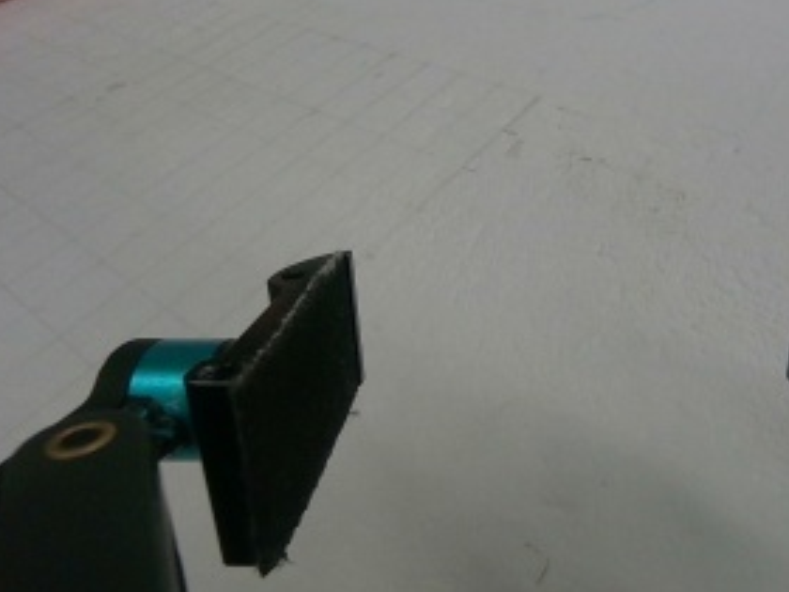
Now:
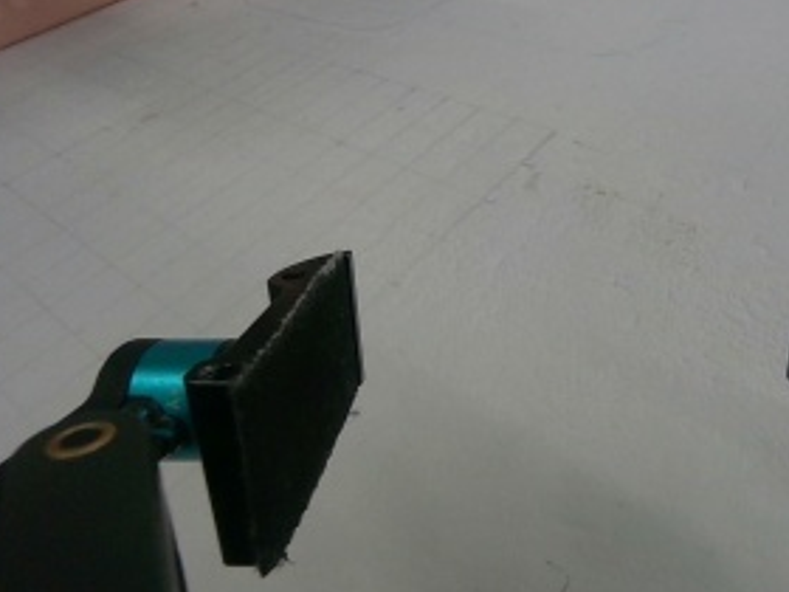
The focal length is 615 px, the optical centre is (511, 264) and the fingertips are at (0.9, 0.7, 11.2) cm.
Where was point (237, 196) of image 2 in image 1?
[206, 168]
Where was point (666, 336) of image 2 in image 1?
[653, 307]
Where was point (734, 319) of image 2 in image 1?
[724, 289]
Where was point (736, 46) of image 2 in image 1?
[728, 8]
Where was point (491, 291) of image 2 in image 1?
[471, 263]
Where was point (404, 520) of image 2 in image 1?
[380, 503]
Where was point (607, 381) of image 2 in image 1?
[591, 355]
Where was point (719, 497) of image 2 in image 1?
[708, 474]
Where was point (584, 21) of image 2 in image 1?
out of view
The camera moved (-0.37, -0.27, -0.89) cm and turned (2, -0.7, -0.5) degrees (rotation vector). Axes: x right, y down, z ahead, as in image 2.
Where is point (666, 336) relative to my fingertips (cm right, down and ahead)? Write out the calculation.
Match in image 1: (653, 307)
Lens distortion: small
Without the rotation = (653, 307) rotated by (-2, 0.7, 0.5) degrees = (661, 330)
Disparity in y = 330 - 336 = -6 px, too small to triangulate
Depth by eye ≈ 17.1 cm
Right of the camera = (x - centre x) · depth / focal length = (666 - 511) · 17.1 / 615 = 4.3 cm
Down from the camera = (y - centre y) · depth / focal length = (336 - 264) · 17.1 / 615 = 2.0 cm
Offset = (right, down, depth) - fingertips = (4.3, 2.0, 17.1) - (0.9, 0.7, 11.2) = (3.4, 1.3, 5.9) cm
Between the fingers? no
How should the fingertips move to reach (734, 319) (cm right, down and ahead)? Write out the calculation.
Match in image 1: (724, 289)
Lens distortion: small
Without the rotation = (724, 289) rotated by (-2, 0.7, 0.5) degrees = (733, 313)
Disparity in y = 313 - 319 = -6 px, too small to triangulate
Depth by eye ≈ 17.2 cm
Right of the camera = (x - centre x) · depth / focal length = (734 - 511) · 17.2 / 615 = 6.2 cm
Down from the camera = (y - centre y) · depth / focal length = (319 - 264) · 17.2 / 615 = 1.5 cm
Offset = (right, down, depth) - fingertips = (6.2, 1.5, 17.2) - (0.9, 0.7, 11.2) = (5.3, 0.8, 6.0) cm
Between the fingers? no
